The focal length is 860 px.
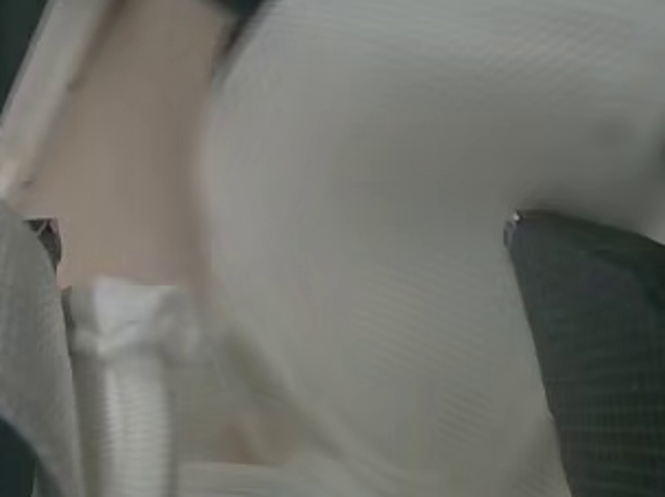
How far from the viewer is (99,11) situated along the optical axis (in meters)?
0.350

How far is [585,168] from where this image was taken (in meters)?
0.102

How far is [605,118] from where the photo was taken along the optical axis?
9.9 centimetres

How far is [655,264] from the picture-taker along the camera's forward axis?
0.077 meters

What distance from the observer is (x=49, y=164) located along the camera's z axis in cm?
38.4

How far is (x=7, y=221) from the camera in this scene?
0.078 meters

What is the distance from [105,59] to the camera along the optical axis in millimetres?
354

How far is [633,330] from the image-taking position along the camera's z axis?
76 millimetres

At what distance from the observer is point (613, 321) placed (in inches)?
3.09
